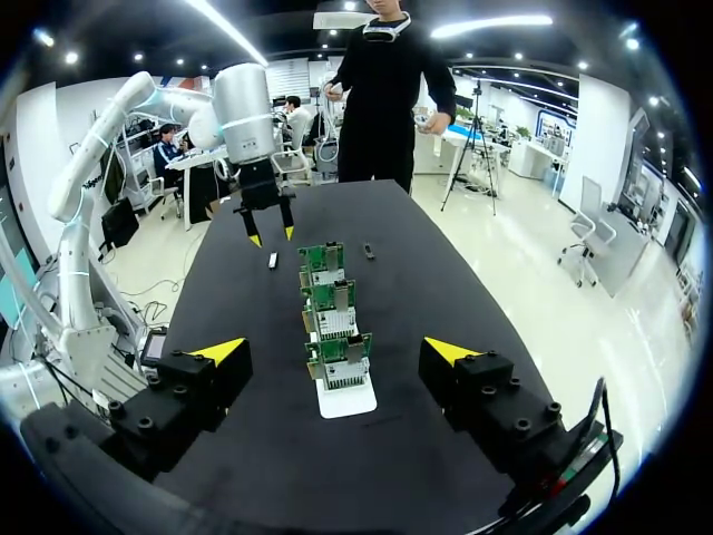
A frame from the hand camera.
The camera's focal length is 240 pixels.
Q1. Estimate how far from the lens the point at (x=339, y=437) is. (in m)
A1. Approx. 0.251 m

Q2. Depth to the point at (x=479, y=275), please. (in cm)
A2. Approx. 154.9 cm

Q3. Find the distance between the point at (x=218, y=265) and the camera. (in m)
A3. Approx. 0.533 m

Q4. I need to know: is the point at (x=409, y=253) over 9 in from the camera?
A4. Yes

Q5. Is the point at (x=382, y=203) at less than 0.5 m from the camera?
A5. No

